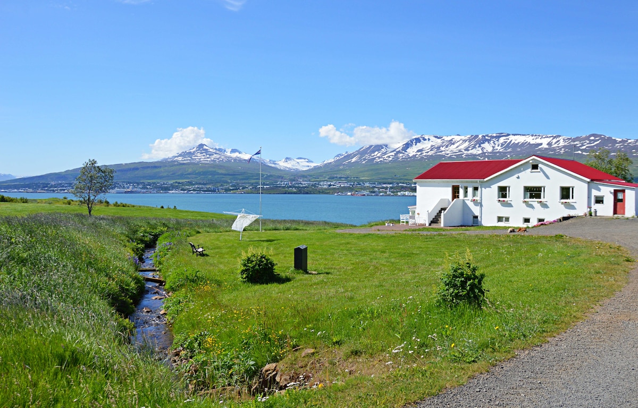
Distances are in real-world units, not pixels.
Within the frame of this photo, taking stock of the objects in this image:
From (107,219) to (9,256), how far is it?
26912 millimetres

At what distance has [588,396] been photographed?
579cm

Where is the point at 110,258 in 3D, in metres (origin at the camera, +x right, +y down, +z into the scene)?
(-8.83, 2.33, 18.50)

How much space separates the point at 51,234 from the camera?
18.5 m

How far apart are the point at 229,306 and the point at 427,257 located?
35.6 feet

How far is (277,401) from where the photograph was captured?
623 centimetres

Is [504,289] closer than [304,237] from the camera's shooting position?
Yes

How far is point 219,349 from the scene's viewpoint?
966cm

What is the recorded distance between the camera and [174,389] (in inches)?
252

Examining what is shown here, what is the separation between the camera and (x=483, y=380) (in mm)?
6480

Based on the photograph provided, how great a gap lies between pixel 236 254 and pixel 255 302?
11066 mm

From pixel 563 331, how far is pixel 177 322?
9.82 m

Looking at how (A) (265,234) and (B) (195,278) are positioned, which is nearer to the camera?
(B) (195,278)

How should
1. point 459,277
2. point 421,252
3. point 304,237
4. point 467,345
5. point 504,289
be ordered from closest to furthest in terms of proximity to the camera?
point 467,345, point 459,277, point 504,289, point 421,252, point 304,237

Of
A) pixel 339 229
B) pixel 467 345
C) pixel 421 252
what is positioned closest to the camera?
pixel 467 345

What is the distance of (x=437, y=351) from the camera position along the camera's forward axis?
789cm

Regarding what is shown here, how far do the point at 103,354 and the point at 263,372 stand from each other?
3.07 metres

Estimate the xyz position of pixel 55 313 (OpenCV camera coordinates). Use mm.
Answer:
(-5045, 2098, 8359)

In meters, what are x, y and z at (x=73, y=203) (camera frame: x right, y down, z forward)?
(-37.87, -0.04, 67.50)

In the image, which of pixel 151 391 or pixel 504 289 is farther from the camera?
pixel 504 289

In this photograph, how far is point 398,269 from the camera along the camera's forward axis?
18203 millimetres

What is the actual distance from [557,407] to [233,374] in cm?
574

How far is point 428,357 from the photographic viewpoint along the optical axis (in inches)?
304
